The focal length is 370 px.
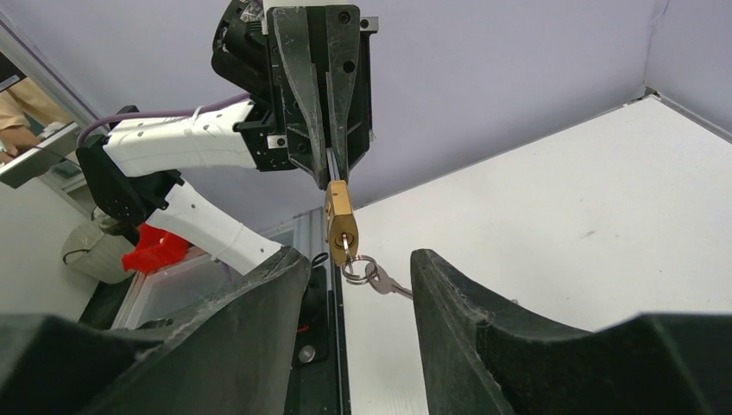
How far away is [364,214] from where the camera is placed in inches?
33.04

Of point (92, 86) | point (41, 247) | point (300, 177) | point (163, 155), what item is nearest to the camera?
point (163, 155)

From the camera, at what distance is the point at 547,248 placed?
598mm

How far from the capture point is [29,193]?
2361mm

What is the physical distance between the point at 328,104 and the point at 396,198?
0.610m

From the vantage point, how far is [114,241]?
236.1cm

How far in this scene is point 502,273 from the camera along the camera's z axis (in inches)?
23.57

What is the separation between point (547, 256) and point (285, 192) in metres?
0.561

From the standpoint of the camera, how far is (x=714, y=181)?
564 millimetres

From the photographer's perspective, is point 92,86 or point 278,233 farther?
point 278,233

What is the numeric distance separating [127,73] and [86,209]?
2.611 m

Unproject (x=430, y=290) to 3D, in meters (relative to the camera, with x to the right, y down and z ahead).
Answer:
(0.020, 0.024, 0.108)

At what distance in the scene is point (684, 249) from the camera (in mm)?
512

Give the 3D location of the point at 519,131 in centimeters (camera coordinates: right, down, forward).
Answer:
(34.6, -16.3, 82.1)

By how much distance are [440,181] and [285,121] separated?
1.941 feet

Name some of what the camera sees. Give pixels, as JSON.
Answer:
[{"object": "key ring", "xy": [356, 266]}]

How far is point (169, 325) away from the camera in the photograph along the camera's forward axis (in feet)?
0.220

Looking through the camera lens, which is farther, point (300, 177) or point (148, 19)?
point (300, 177)
